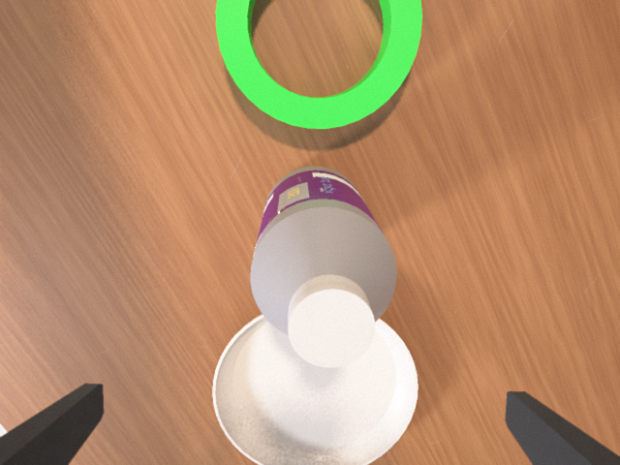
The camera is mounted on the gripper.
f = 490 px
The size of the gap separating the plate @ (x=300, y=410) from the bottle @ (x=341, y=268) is 19 mm.
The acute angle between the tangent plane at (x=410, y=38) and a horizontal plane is 0 deg.
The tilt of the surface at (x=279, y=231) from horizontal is 59 deg.
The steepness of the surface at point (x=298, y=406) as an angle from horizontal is 0 deg.
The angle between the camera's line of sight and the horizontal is 73 deg.
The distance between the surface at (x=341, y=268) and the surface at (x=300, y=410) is 202 mm.
